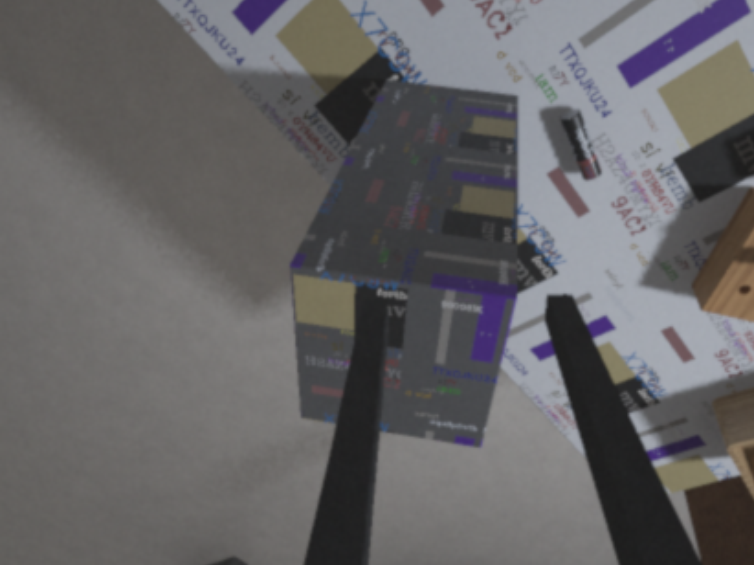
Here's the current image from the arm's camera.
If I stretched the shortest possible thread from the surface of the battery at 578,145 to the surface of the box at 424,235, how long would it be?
Around 1.2 inches.

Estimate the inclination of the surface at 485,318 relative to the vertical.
Around 90 deg.

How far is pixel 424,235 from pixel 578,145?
Around 7.8 inches.

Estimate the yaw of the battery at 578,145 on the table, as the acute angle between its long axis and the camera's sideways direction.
Around 60 deg.

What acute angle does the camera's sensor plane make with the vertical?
Around 51 deg.

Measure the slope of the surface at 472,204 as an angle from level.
Around 90 deg.

